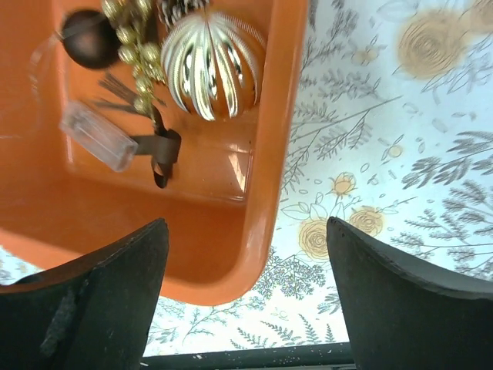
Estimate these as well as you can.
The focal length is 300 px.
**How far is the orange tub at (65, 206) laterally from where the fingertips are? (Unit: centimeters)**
Probably 16.6 cm left.

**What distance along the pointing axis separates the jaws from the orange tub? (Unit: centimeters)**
About 8.3 cm along the axis.

